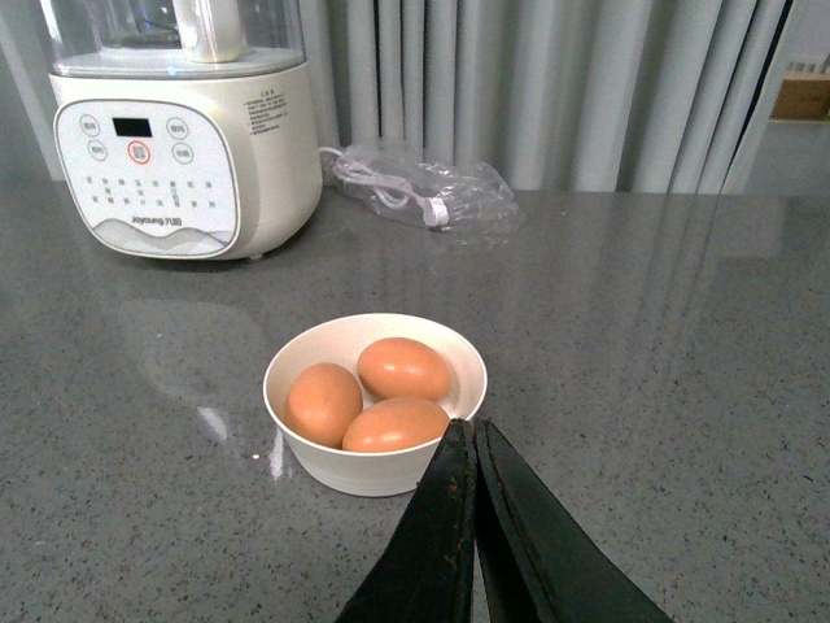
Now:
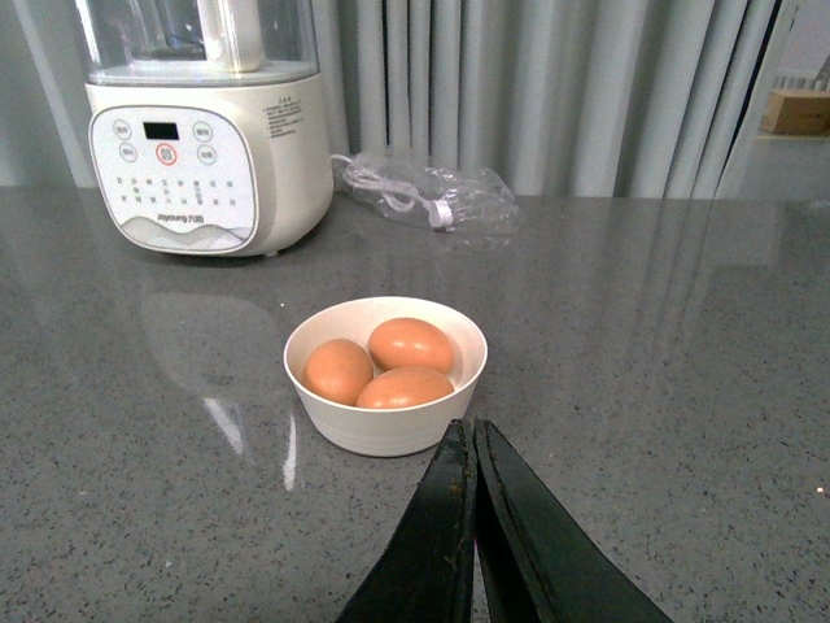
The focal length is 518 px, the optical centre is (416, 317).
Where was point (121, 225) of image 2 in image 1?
[93, 227]
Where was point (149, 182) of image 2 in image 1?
[122, 182]
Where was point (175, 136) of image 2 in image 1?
[148, 133]
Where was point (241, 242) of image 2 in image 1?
[223, 246]
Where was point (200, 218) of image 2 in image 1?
[177, 221]
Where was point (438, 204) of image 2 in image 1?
[433, 202]
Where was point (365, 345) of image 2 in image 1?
[353, 369]
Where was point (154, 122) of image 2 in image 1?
[125, 118]
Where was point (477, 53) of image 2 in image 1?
[475, 40]
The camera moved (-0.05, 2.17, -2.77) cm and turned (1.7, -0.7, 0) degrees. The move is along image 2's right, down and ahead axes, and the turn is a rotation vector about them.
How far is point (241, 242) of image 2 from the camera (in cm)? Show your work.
Same point in image 1: (223, 246)
Lens distortion: small
With the camera's turn undone = (223, 246) rotated by (-1.7, 0.7, 0) degrees = (231, 262)
Shift in y = 262 - 242 = 20 px
Pixels from centre = 262 - 317 = -55 px
Depth = (focal length * move down - pixels from centre * move ahead) / shift = (518 * 2.17 - (-55) * (-2.77)) / 20 = (1124.06 - 152.35) / 20 = 971.71 / 20 = 48.6 cm
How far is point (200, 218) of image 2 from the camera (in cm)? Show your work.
Same point in image 1: (177, 221)
Lens distortion: small
With the camera's turn undone = (177, 221) rotated by (-1.7, 0.7, 0) degrees = (186, 237)
Shift in y = 237 - 218 = 19 px
Pixels from centre = 237 - 317 = -80 px
Depth = (focal length * move down - pixels from centre * move ahead) / shift = (518 * 2.17 - (-80) * (-2.77)) / 19 = (1124.06 - 221.6) / 19 = 902.46 / 19 = 47.5 cm
